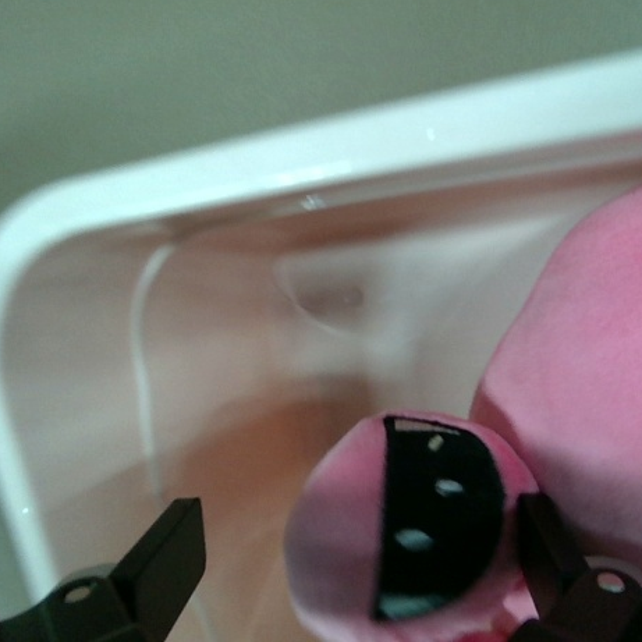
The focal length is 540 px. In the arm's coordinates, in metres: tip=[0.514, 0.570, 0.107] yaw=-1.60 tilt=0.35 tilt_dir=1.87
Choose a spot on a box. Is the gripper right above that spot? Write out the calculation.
Box: pixel (183, 321)
Going straight down, the gripper lands at: (363, 506)
Offset right in the picture ≈ -0.085 m
Offset up in the picture ≈ 0.046 m
Picture right, in the arm's axes = (cos(yaw), sin(yaw)) = (cos(-1.60), sin(-1.60)) = (-0.029, -1.000)
Picture up, in the arm's axes = (-sin(yaw), cos(yaw)) = (1.000, -0.029)
Move = offset right × picture right + offset up × picture up = -0.085 × (-0.029, -1.000) + 0.046 × (1.000, -0.029) = (0.048, 0.084) m
Target = tip + move = (0.514, 0.570) + (0.048, 0.084) = (0.562, 0.654) m
Distance to move = √(0.048² + 0.084²) = 0.097 m
Lined up (within 0.02 m)? 0.097 ≥ 0.02, so no
